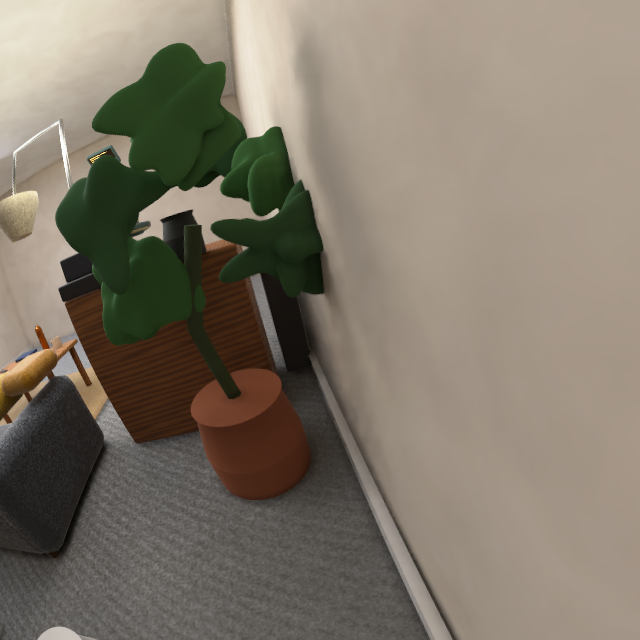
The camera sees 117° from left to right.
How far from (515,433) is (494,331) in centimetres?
9.8

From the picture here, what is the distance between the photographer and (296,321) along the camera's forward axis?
1910 millimetres

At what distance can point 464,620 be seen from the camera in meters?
0.389

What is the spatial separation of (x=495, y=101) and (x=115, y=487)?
74.69 inches

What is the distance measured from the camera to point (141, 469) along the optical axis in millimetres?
1350

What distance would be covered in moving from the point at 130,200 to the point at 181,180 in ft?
0.558

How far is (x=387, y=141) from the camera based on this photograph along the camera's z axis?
0.326 metres

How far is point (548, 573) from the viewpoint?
7.00 inches

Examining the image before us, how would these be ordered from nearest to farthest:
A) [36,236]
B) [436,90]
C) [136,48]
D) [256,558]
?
[436,90] < [256,558] < [136,48] < [36,236]

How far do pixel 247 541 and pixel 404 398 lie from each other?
898mm

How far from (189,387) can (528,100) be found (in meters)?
1.657

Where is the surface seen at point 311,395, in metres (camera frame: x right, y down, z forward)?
(-0.048, 0.429, 1.749)

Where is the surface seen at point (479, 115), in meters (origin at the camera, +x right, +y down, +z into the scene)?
(0.117, -0.150, 0.175)

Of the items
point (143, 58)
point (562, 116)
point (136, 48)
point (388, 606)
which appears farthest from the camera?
point (143, 58)

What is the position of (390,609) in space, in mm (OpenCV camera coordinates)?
(207, 849, 625)

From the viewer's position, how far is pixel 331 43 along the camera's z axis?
1.154ft

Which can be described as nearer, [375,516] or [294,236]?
[294,236]

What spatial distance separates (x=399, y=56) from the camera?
228 mm

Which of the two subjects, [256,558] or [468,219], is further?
[256,558]

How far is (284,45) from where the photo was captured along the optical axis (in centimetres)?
59.1

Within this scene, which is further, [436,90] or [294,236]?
[294,236]

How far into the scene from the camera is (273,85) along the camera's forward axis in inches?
35.11

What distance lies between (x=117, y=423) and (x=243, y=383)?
4.236 feet
